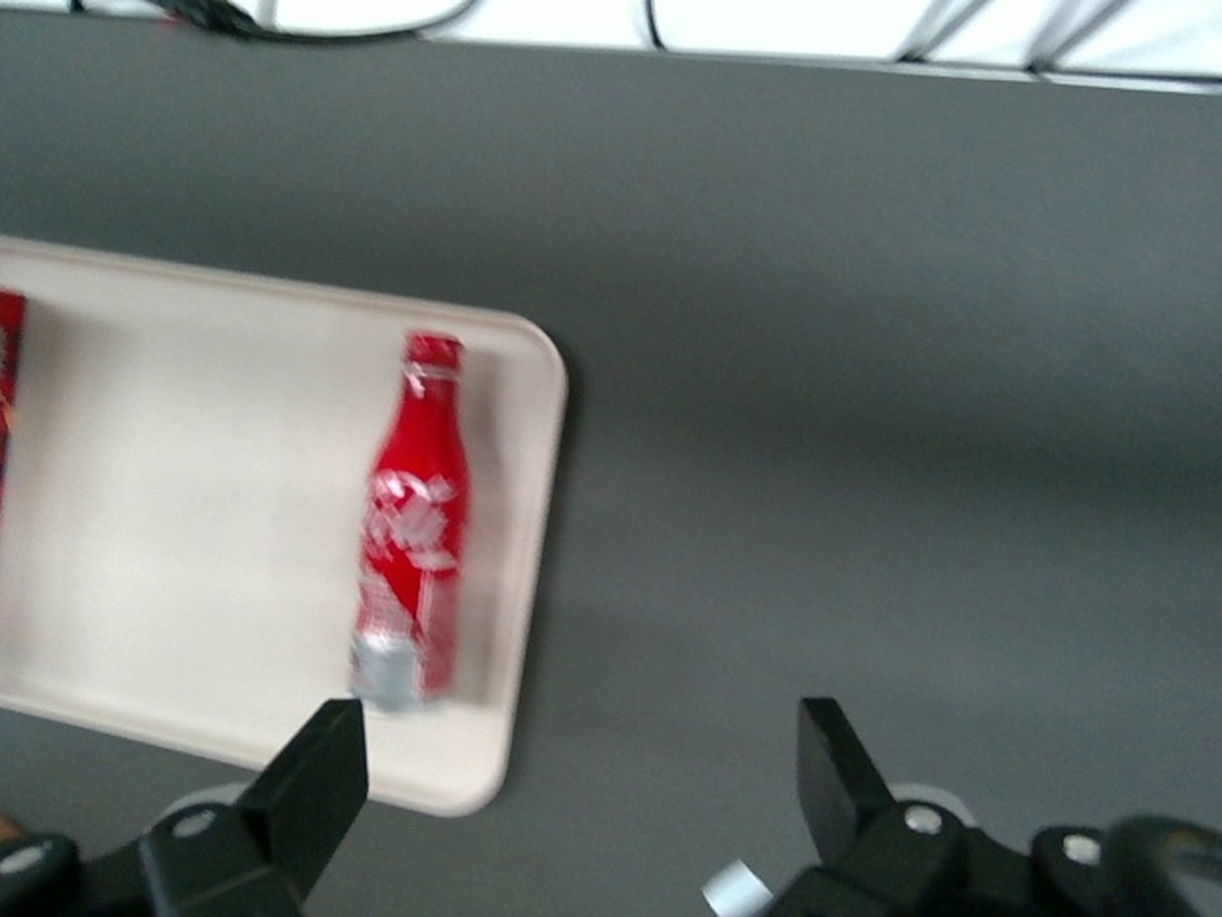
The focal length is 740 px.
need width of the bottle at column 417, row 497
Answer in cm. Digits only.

4.9

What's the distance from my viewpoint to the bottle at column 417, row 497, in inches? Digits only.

13.9

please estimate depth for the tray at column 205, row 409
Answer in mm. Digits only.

422

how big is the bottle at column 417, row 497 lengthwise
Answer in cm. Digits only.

18.7

